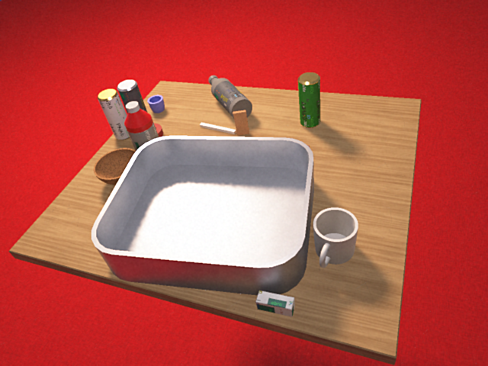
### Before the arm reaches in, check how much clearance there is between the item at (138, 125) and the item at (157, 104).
About 13.9 centimeters

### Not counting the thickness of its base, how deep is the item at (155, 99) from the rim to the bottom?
About 3.2 centimeters

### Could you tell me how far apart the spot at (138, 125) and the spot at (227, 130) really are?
About 23.3 centimeters

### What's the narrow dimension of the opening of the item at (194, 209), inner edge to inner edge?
About 31.7 centimeters

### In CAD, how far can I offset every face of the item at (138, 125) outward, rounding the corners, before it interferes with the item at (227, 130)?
About 12.0 centimeters

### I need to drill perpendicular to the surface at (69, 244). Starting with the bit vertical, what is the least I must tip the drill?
About 0 degrees

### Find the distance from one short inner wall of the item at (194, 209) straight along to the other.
About 38.4 centimeters

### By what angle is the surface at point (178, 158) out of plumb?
About 0 degrees

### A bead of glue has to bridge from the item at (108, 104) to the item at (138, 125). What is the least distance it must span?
About 6.4 centimeters

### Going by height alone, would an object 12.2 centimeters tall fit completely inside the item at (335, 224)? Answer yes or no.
No

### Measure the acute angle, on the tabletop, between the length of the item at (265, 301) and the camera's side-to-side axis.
About 17 degrees

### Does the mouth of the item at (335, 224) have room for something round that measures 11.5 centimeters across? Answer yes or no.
No

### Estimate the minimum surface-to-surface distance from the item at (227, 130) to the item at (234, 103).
About 3.4 centimeters

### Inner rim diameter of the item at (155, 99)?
About 3.6 centimeters

